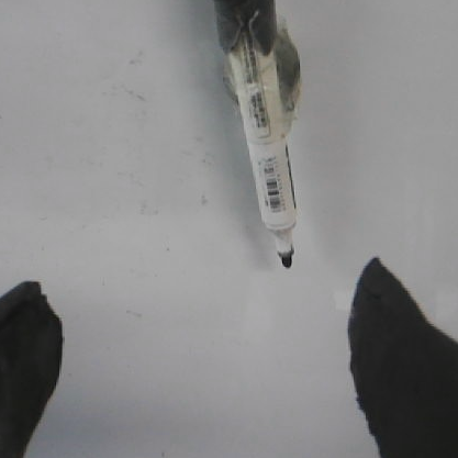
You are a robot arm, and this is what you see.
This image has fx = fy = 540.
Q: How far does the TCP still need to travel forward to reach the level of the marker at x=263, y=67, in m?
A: 0.090
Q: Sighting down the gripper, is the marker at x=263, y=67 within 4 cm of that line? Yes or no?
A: No
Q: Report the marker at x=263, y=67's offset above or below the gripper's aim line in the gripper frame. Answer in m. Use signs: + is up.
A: 0.050
